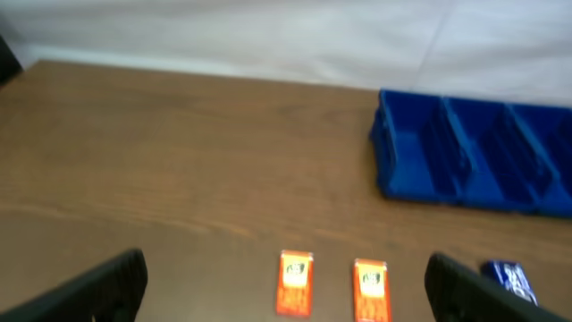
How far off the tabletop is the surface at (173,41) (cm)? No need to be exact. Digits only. 6
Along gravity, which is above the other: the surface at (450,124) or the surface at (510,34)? surface at (510,34)
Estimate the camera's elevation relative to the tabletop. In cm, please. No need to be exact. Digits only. 34
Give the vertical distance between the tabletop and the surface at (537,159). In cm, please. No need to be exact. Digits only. 7
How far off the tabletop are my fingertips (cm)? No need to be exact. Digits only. 24
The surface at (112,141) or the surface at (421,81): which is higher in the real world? surface at (421,81)
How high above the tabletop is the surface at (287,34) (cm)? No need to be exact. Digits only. 9
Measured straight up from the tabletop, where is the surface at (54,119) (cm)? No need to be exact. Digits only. 0
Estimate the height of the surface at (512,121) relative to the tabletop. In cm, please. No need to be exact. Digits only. 8
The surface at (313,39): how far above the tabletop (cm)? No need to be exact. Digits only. 9
